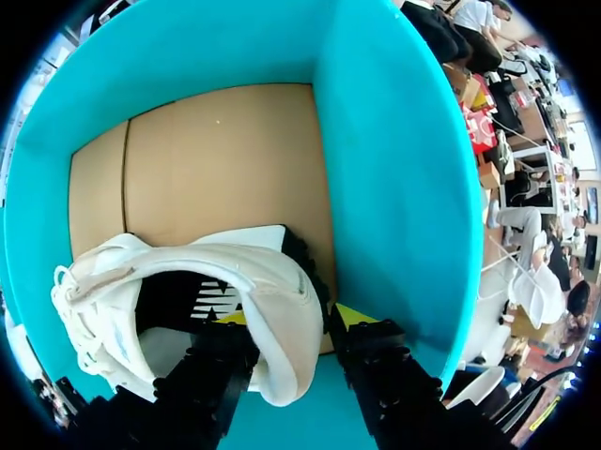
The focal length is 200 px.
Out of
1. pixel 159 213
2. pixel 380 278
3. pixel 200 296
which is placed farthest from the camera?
pixel 159 213

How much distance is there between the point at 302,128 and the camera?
16.5 centimetres

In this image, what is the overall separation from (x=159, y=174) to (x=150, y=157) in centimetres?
2.5

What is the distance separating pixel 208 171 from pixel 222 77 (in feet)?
0.304

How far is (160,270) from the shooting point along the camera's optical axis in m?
0.076

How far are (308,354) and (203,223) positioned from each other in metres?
0.135

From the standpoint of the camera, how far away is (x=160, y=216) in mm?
152

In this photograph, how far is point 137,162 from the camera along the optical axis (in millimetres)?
145

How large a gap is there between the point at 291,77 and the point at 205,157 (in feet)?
0.372

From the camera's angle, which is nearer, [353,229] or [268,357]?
[268,357]

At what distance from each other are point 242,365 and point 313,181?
146 mm

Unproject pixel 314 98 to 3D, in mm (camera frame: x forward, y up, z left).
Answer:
(164, 128, -15)

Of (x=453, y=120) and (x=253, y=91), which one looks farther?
(x=253, y=91)

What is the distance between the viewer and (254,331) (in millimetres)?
69

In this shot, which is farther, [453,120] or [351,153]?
[351,153]

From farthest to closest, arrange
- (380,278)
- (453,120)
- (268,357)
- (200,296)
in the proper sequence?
(200,296), (380,278), (268,357), (453,120)

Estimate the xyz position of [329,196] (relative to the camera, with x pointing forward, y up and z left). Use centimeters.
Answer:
(17.1, 2.9, -2.7)

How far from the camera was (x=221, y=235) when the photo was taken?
0.484 feet

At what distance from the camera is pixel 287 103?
0.161 m

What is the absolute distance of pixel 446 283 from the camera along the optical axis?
5.2 centimetres

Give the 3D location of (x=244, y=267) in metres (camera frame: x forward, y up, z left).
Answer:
(0.078, -0.016, 0.022)

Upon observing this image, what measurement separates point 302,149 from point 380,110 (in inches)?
3.92

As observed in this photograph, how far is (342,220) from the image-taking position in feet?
0.492
